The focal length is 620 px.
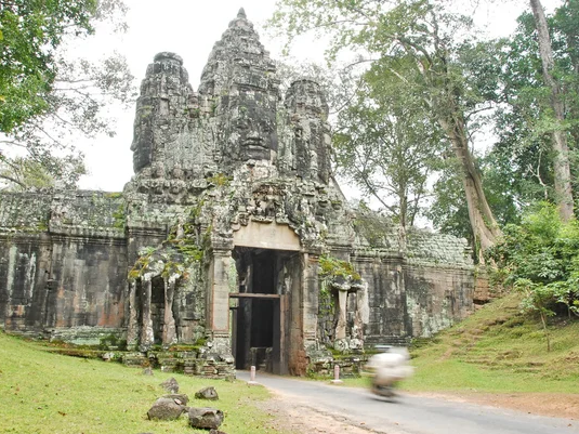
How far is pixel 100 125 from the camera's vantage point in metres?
25.0

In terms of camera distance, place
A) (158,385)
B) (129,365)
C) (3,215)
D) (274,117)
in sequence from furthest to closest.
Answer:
(274,117), (3,215), (129,365), (158,385)

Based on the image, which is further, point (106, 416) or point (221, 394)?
point (221, 394)

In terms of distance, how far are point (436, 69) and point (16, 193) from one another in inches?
715

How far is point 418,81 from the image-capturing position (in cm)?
2868

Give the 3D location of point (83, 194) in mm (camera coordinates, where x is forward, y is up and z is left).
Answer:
(19654, 722, 6523)

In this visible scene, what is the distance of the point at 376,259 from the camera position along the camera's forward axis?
71.9 feet

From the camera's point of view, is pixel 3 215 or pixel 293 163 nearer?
pixel 3 215

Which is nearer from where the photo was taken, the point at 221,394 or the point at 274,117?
the point at 221,394

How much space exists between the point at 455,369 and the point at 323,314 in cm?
393

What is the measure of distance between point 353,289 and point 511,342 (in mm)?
5356

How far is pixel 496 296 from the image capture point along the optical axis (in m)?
23.8

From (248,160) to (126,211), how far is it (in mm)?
4215

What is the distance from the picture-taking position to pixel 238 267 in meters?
21.6

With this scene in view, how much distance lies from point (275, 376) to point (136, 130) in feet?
32.2

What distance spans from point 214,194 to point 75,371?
6717mm

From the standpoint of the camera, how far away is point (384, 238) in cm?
2238

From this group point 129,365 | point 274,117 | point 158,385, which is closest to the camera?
point 158,385

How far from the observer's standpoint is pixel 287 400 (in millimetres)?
11250

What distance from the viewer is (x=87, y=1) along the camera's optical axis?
59.9ft

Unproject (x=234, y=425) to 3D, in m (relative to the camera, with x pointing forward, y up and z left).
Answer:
(8.04, -2.71, 0.72)

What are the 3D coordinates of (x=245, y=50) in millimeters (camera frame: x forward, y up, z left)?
(22007, 5928, 1578)

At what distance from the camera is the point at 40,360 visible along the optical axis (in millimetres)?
12796
